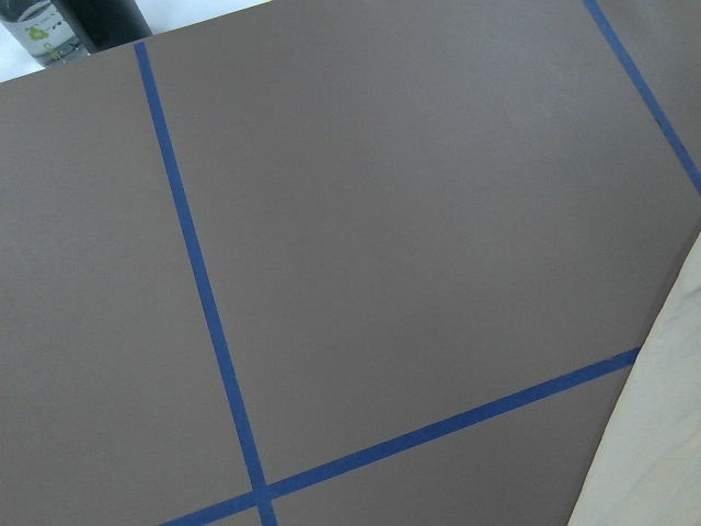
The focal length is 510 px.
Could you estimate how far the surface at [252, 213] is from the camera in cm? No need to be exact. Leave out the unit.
41

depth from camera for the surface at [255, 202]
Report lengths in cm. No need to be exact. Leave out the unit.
41

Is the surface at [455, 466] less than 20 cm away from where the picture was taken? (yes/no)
No.

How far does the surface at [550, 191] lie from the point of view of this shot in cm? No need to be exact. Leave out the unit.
41

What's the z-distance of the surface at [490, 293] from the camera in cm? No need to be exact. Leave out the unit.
39

